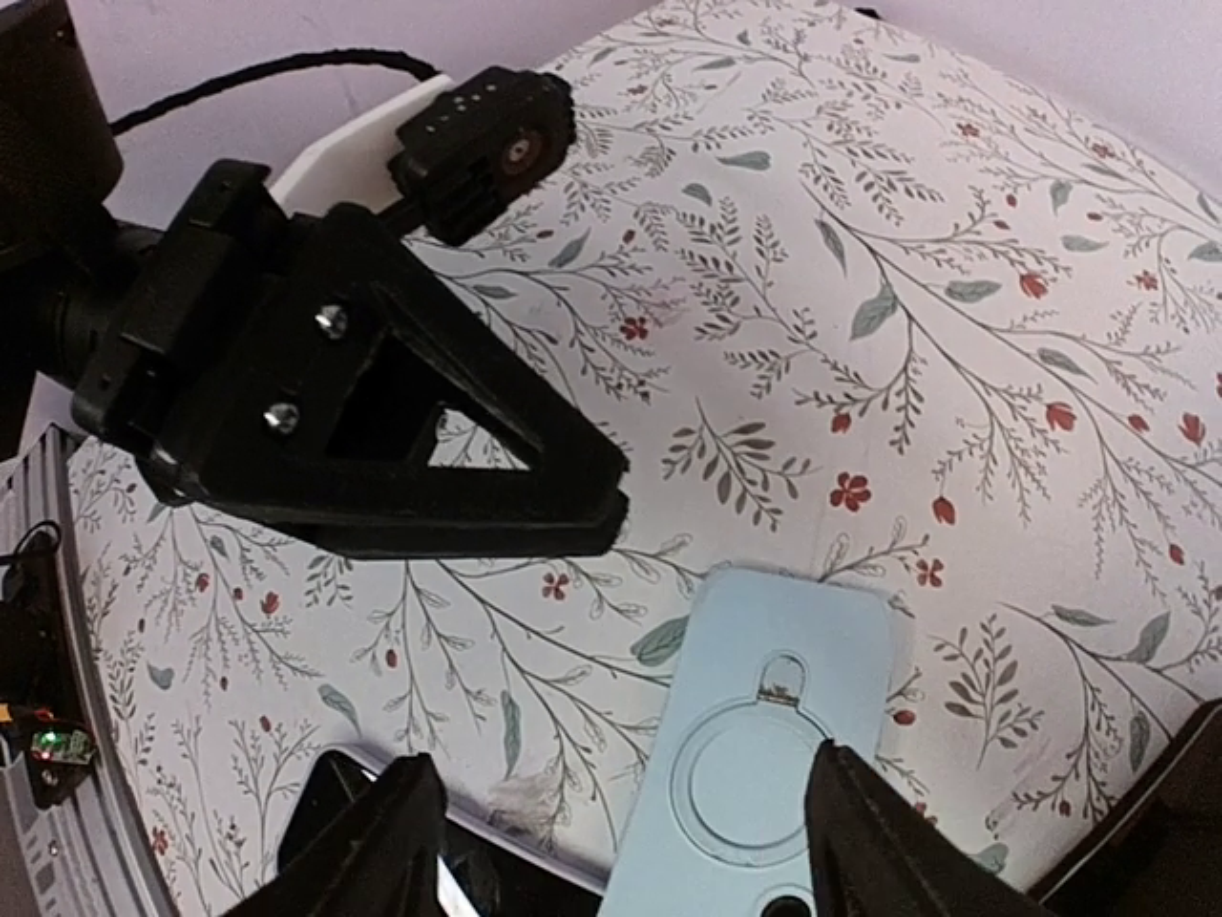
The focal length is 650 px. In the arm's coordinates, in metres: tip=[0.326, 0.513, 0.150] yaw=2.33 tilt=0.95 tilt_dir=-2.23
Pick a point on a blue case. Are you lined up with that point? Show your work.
Blue case: pixel (783, 673)
Going straight down, the gripper lands at: (708, 780)
Offset right in the image ≈ 0.029 m
Offset up in the image ≈ 0.037 m
Image right, in the arm's axes = (cos(yaw), sin(yaw)) = (cos(2.33), sin(2.33)) = (-0.688, 0.725)
Image up, in the arm's axes = (-sin(yaw), cos(yaw)) = (-0.725, -0.688)
Move = offset right × image right + offset up × image up = 0.029 × (-0.688, 0.725) + 0.037 × (-0.725, -0.688) = (-0.047, -0.004) m
Target = tip + move = (0.326, 0.513) + (-0.047, -0.004) = (0.279, 0.509) m
Distance to move = √((-0.047)² + (-0.004)²) = 0.047 m
Lined up (within 0.02 m)? 0.047 ≥ 0.02, so no
